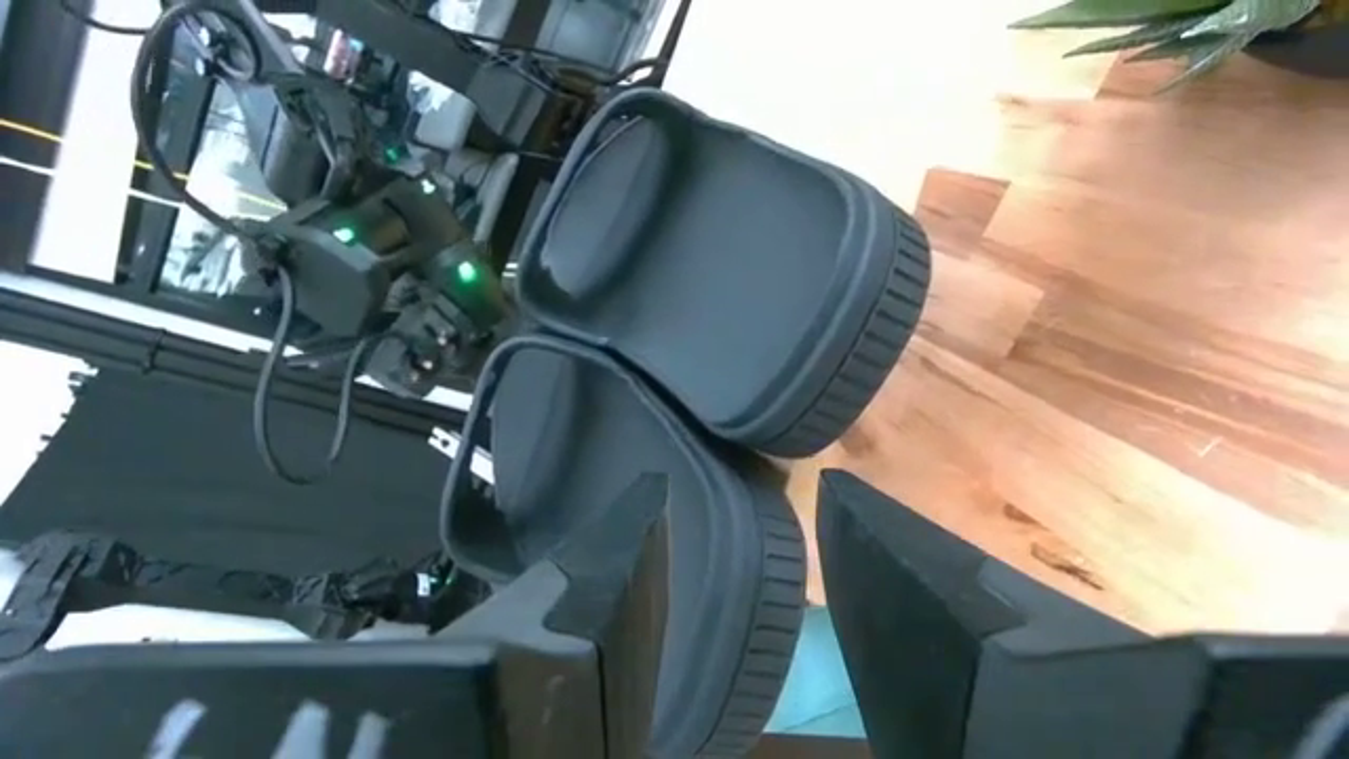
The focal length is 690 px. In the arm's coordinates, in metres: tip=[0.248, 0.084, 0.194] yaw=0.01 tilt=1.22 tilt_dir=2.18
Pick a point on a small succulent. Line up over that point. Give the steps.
Small succulent: at (1187, 34)
Going straight down, the gripper lands at: (1304, 634)
Offset right in the picture ≈ 0.058 m (as if seen from straight overhead; perspective puts the point's pixel left of the landing spot)
Offset up in the picture ≈ 0.148 m
Picture right, in the arm's axes = (cos(yaw), sin(yaw)) = (cos(0.01), sin(0.01)) = (1.000, 0.010)
Picture up, in the arm's axes = (-sin(yaw), cos(yaw)) = (-0.010, 1.000)
Move = offset right × picture right + offset up × picture up = 0.058 × (1.000, 0.010) + 0.148 × (-0.010, 1.000) = (0.057, 0.149) m
Goal = tip + move = (0.248, 0.084) + (0.057, 0.149) = (0.305, 0.233) m
Length of the move = √(0.057² + 0.149²) = 0.160 m
Already lined up (within 0.02 m)? 0.160 ≥ 0.02, so no
